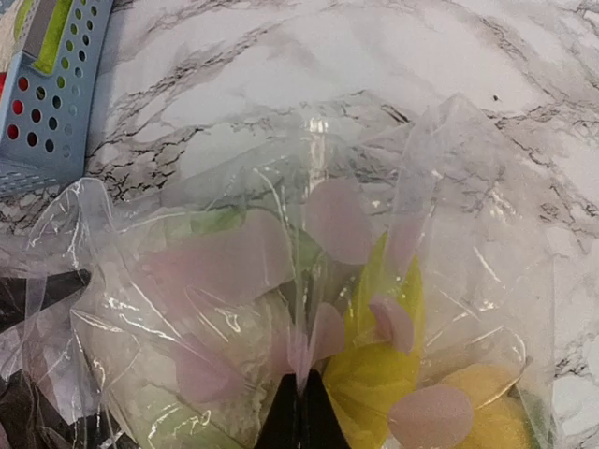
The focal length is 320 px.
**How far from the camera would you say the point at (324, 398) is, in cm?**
7.5 cm.

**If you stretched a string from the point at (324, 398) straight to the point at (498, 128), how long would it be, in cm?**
16.9 cm.

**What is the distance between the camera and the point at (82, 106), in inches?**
7.2 in.

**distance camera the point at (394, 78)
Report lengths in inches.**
6.5 in.

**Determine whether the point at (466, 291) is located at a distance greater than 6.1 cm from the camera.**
Yes.

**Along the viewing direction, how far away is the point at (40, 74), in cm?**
13.9 cm.

